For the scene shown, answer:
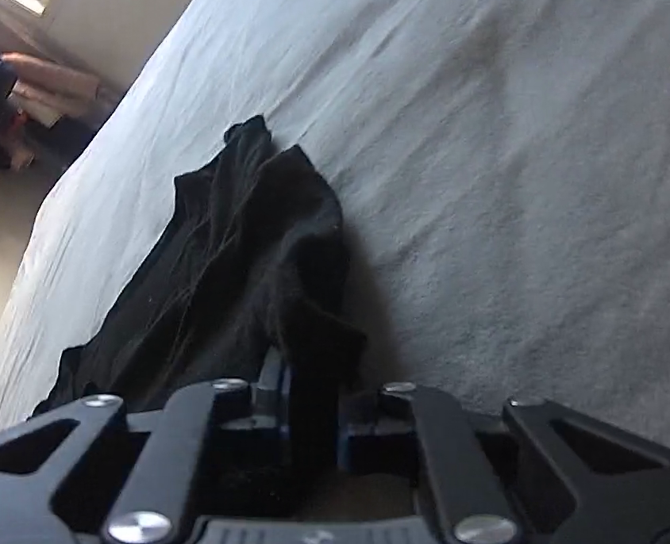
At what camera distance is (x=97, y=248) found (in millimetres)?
668

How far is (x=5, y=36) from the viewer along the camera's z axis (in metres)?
2.211

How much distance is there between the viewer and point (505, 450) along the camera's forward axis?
0.084 meters

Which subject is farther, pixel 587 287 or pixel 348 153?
pixel 348 153

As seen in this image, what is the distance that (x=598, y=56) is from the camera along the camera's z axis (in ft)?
0.497

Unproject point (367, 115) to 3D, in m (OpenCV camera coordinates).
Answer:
(0.014, -0.069, 0.253)

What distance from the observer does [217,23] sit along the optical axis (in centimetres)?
76.3

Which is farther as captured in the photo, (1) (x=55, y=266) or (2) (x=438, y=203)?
(1) (x=55, y=266)

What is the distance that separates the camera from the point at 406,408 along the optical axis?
97 mm

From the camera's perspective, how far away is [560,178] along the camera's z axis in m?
0.147

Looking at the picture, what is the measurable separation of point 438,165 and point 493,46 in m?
0.051

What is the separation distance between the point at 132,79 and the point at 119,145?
67.53 inches

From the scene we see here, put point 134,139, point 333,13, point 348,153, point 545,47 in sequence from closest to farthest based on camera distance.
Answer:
point 545,47 → point 348,153 → point 333,13 → point 134,139

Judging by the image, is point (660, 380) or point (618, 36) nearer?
point (660, 380)

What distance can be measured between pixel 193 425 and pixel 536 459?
0.158 feet

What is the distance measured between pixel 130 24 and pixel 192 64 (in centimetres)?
191.3

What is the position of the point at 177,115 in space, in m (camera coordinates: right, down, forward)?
(-0.179, -0.177, 0.640)

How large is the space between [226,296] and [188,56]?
0.699 metres

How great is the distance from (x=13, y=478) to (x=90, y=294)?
0.547 metres

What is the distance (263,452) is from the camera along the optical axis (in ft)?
0.313

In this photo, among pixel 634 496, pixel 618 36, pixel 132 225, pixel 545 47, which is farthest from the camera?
pixel 132 225

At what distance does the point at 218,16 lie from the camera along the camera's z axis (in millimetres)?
778

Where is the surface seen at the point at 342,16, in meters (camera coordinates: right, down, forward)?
(0.006, -0.160, 0.347)
